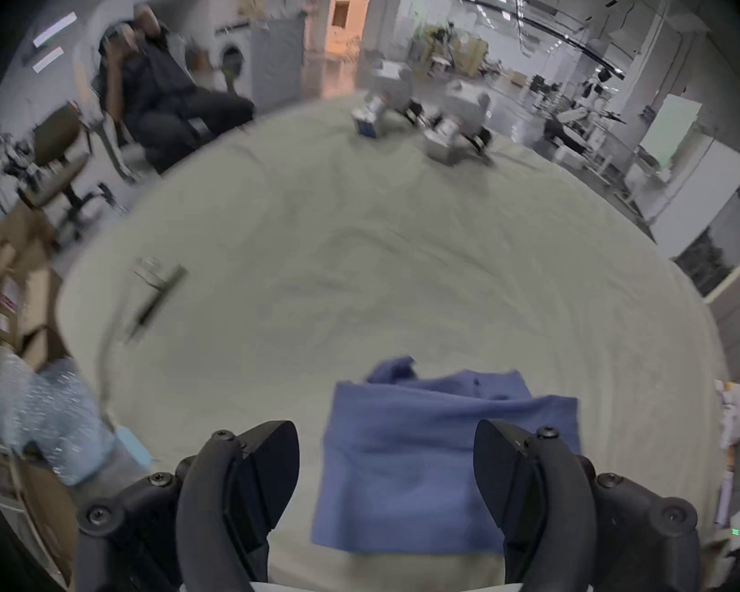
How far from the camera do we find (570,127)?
2.376m

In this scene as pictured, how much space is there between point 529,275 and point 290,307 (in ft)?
1.134

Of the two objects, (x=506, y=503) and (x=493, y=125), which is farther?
(x=493, y=125)

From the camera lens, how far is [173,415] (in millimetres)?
188

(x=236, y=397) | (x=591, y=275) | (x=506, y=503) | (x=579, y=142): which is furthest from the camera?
(x=579, y=142)

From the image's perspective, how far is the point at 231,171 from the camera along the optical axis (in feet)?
1.322

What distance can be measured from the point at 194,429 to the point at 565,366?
437mm

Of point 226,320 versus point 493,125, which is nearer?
point 226,320

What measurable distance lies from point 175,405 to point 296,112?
0.764m

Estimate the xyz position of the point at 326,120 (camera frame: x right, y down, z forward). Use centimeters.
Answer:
(-12.3, -46.9, 58.3)

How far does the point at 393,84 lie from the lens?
48.3 cm

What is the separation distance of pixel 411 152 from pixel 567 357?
19.97 inches

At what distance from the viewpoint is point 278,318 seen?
0.258 m

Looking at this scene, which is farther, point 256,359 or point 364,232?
point 364,232

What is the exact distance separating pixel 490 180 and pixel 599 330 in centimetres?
39.0

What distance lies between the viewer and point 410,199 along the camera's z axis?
412mm

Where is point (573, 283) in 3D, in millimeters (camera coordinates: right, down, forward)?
(359, -27, 361)

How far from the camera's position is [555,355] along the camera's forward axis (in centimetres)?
27.7

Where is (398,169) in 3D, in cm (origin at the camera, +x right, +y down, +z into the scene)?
(5.3, -25.0, 46.6)

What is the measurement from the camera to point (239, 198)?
35.7cm

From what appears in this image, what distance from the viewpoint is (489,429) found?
0.094m

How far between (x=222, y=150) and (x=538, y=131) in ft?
14.567

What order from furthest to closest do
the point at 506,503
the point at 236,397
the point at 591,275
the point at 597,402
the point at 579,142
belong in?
1. the point at 579,142
2. the point at 591,275
3. the point at 597,402
4. the point at 236,397
5. the point at 506,503
